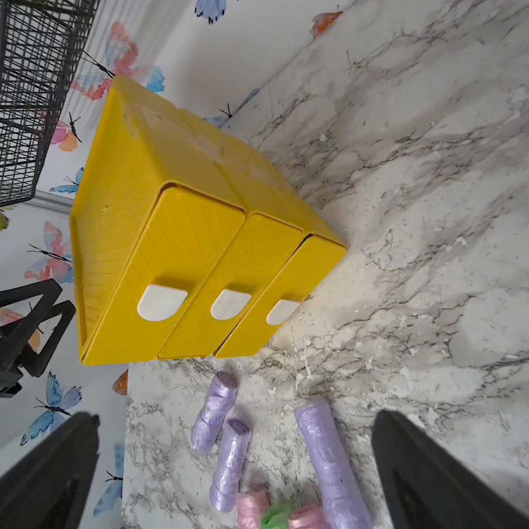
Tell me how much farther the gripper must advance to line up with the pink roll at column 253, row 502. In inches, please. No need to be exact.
5 in.
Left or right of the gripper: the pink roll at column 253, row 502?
Right.
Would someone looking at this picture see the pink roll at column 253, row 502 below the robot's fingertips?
Yes.
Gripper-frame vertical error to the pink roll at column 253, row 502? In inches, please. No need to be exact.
Down by 12 in.
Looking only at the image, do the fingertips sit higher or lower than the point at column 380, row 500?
Higher.
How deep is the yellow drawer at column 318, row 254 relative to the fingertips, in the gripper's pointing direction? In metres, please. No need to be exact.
0.21 m.
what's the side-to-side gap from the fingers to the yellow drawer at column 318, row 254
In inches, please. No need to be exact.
Right by 4 in.
